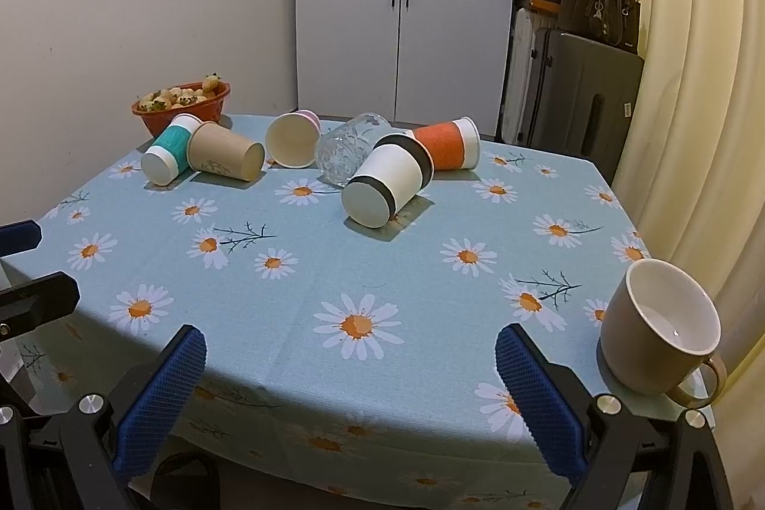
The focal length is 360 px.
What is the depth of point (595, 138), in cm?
99.5
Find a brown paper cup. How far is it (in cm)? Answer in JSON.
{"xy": [216, 150], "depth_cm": 42.5}
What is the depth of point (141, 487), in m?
0.443
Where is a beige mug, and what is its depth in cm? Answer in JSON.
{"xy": [642, 342], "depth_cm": 17.1}
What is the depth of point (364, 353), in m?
0.246
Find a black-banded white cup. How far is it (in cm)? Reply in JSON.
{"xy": [396, 171], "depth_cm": 35.2}
